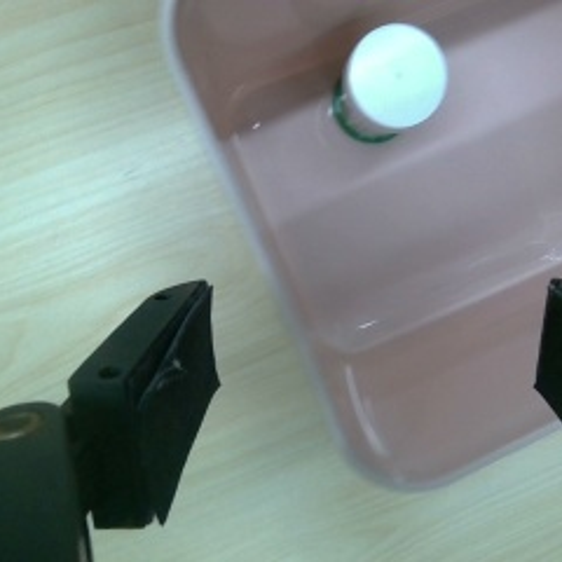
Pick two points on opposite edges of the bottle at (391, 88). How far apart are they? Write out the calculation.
Physical size ≈ 4.0 cm
Endpoints: (353, 50), (424, 121)
Size in pixels = √((424 - 353)² + (121 - 50)²) = 100 px
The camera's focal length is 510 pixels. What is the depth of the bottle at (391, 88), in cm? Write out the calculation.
Depth = focal length × physical size / size in pixels = 510 × 4.0 / 100 = 20.4 cm
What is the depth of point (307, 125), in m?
0.253
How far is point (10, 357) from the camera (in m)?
0.248
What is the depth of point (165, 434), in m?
0.077
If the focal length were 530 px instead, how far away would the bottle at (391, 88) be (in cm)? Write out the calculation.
Depth = focal length × physical size / size in pixels = 530 × 4.0 / 100 = 21.2 cm
